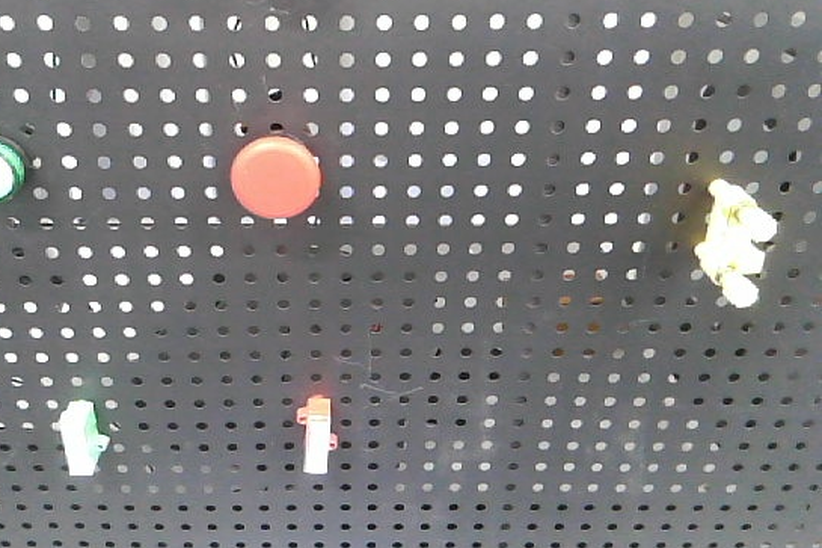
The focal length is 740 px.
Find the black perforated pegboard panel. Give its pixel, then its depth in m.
(219, 216), 0.353 m
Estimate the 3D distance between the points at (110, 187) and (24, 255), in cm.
6.1
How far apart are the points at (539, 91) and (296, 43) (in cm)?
10.8
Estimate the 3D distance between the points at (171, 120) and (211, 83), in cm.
2.5
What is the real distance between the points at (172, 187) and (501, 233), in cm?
15.7
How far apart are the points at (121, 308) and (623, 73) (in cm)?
26.4
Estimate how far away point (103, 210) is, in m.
0.35
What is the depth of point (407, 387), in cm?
40.0
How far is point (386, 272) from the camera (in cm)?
36.8
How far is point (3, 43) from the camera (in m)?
0.32
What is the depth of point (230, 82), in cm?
32.3
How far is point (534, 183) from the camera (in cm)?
34.6
